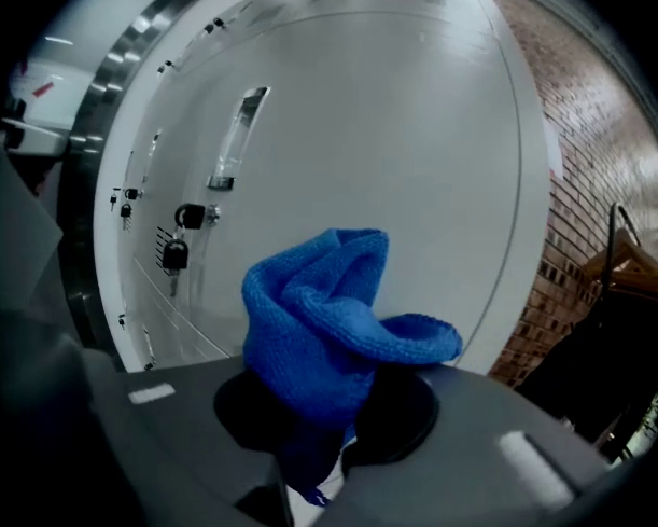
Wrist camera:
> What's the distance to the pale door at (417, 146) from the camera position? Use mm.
78 mm
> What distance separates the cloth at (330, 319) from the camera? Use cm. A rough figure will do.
5 cm
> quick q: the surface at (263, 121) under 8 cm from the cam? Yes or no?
No
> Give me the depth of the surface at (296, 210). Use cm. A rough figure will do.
10 cm
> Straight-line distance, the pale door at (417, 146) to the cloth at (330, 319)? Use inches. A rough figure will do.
4 in
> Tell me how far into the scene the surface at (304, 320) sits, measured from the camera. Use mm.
56 mm
